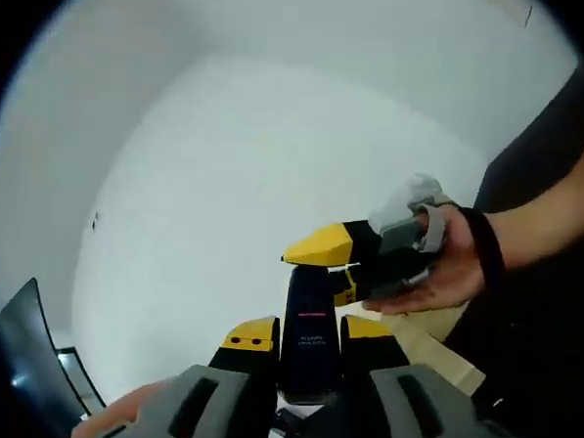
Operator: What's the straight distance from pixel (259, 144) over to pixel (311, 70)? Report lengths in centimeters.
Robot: 41.4 cm
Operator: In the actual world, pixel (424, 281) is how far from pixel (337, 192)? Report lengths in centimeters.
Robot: 44.2 cm
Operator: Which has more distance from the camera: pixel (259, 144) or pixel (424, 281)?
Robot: pixel (259, 144)
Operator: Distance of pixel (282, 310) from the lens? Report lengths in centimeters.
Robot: 54.8 cm
